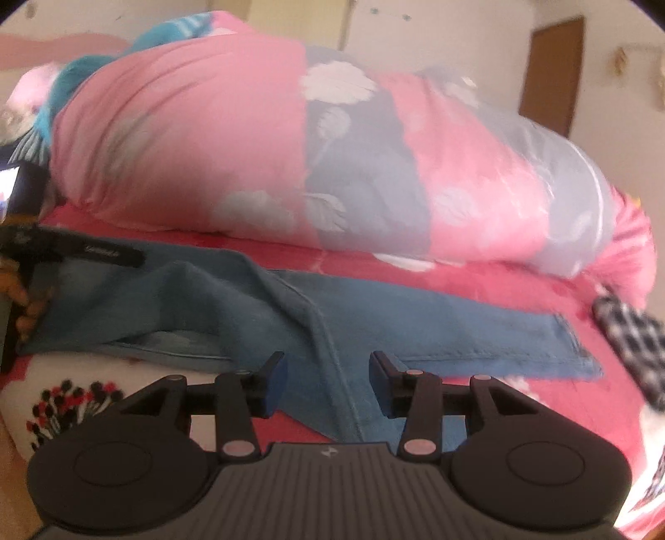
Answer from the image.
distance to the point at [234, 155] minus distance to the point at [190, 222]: -53 mm
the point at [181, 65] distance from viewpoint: 321 mm
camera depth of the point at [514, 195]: 354 mm
